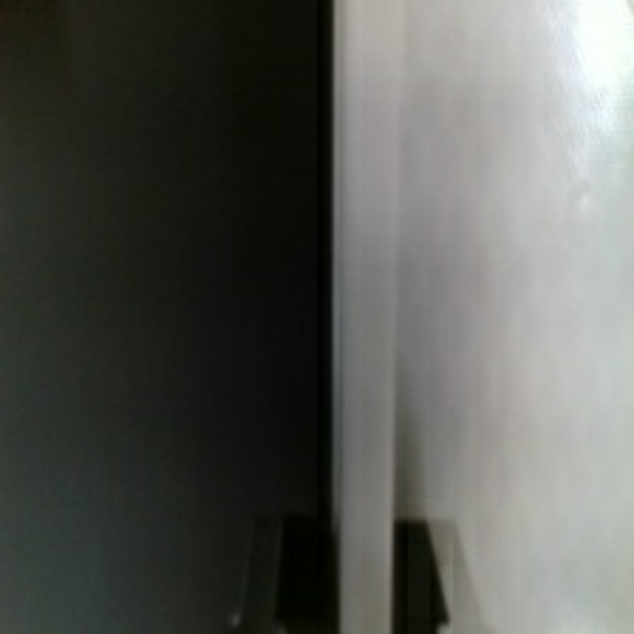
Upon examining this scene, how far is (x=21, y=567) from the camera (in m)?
0.115

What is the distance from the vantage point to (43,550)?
114mm

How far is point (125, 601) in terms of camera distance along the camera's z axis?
115mm

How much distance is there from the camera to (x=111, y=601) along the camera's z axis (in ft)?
0.379

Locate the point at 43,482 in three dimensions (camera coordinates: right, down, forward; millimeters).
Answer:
(-69, 24, 112)

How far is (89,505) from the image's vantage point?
0.112m

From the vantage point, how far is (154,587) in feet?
0.376

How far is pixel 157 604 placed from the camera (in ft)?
0.378

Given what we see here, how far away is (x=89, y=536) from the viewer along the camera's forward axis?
114mm

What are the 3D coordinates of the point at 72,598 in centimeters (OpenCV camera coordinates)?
(-6.4, 4.2, 11.6)

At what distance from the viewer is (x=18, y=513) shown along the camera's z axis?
0.113m
